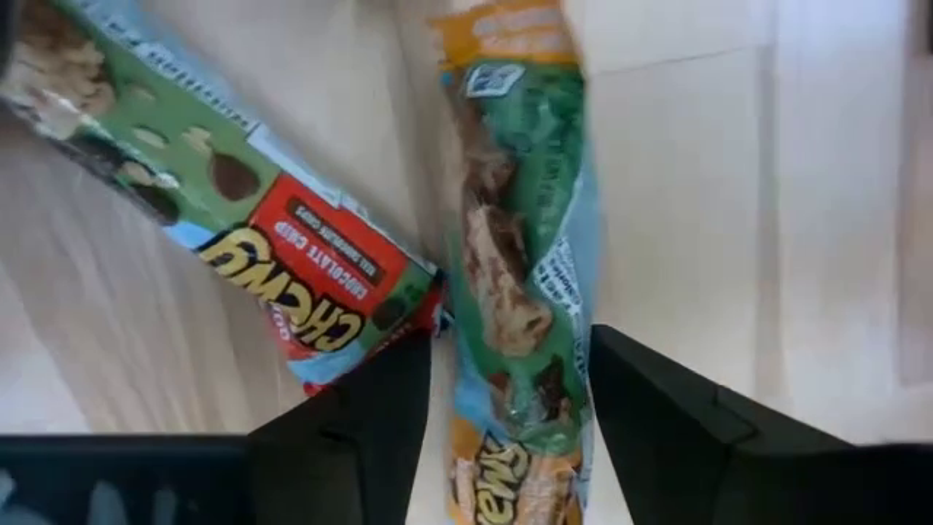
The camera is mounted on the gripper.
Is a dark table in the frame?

no

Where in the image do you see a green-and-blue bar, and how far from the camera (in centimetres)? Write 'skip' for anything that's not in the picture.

(519,292), 8.9 cm

